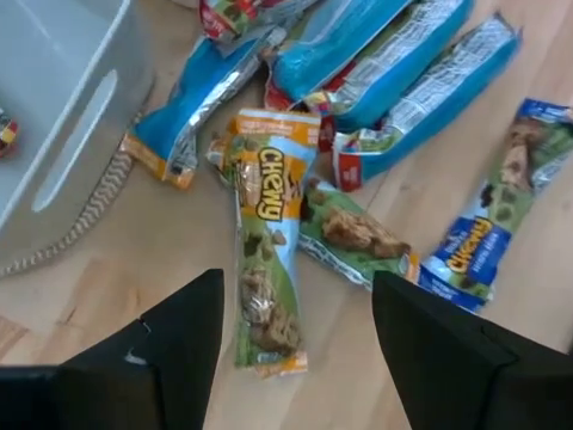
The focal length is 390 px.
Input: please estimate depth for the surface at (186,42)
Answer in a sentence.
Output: The depth of the surface at (186,42) is 203 millimeters.
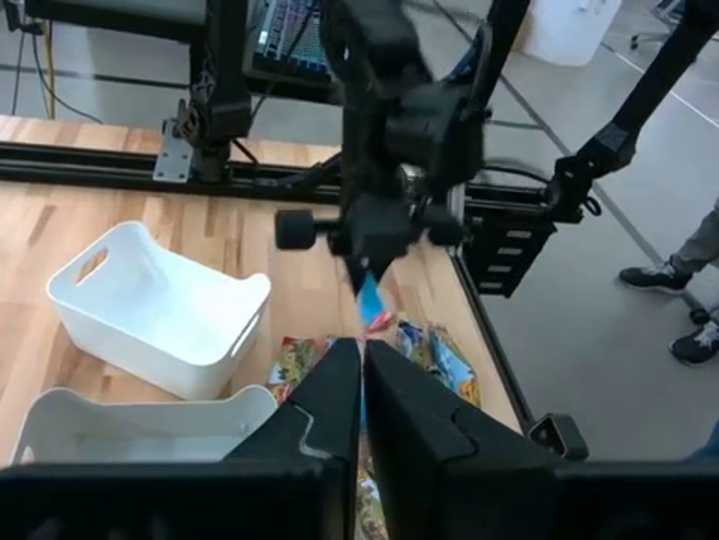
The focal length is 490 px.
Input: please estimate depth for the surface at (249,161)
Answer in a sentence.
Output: The depth of the surface at (249,161) is 769 millimeters.
